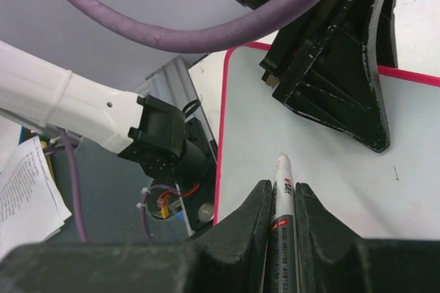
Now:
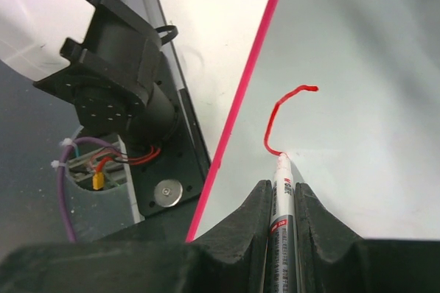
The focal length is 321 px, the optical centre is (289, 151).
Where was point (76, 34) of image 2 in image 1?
[134, 124]
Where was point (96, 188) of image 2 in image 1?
[164, 217]
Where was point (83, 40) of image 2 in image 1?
[138, 126]
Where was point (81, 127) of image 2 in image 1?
[152, 179]
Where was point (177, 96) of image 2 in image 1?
[208, 145]
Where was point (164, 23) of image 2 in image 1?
[196, 97]
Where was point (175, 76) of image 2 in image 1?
[206, 132]
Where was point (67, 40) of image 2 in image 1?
[130, 128]
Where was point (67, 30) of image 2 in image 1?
[130, 123]
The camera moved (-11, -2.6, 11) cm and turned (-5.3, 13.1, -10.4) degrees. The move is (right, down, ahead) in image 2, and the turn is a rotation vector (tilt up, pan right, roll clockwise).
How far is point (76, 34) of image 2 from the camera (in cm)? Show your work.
Match in image 1: (134, 124)
Lens distortion: small
With the camera's turn undone = (134, 124) rotated by (5.3, -13.1, 10.4) degrees = (39, 47)
Disparity in x = 39 - 76 = -37 px
Pixels from centre = 39 - 289 = -250 px
Depth = (focal length · move right - pixels from centre · move ahead) / disparity = (321 · (-11) - (-250) · 11) / (-37) = (-3531 - (-2750)) / (-37) = -781 / (-37) = 21.1 cm
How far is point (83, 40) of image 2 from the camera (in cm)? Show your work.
Match in image 1: (138, 126)
Lens distortion: small
With the camera's turn undone = (138, 126) rotated by (5.3, -13.1, 10.4) degrees = (44, 51)
Disparity in x = 44 - 83 = -39 px
Pixels from centre = 44 - 289 = -245 px
Depth = (focal length · move right - pixels from centre · move ahead) / disparity = (321 · (-11) - (-245) · 11) / (-39) = (-3531 - (-2695)) / (-39) = -836 / (-39) = 21.4 cm
